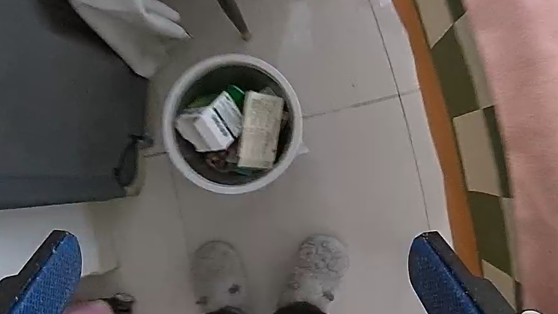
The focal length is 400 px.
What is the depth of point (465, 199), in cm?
35.2
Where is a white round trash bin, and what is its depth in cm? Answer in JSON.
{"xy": [176, 161], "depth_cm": 69.6}
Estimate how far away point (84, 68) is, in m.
0.73
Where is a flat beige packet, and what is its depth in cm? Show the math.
Location: (261, 130)
Opposite edges: (254, 170), (267, 93)
Size in the image = sqrt((267 - 254)^2 + (170 - 93)^2) = 78 px
Physical size: about 13.8 cm
Depth = focal length * physical size / size in the image = 400 * 13.8 / 78 = 70.8 cm
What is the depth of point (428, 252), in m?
0.10
